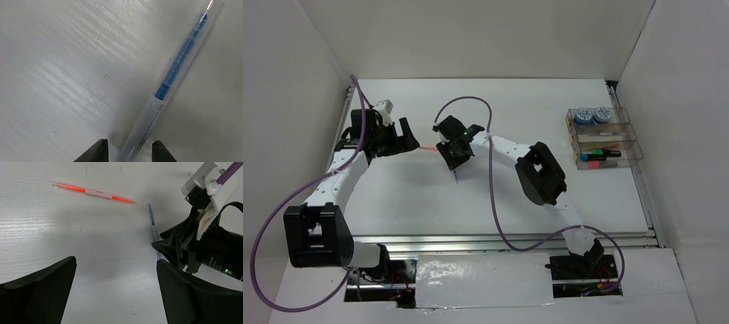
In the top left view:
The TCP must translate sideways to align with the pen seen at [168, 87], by 2 cm right.
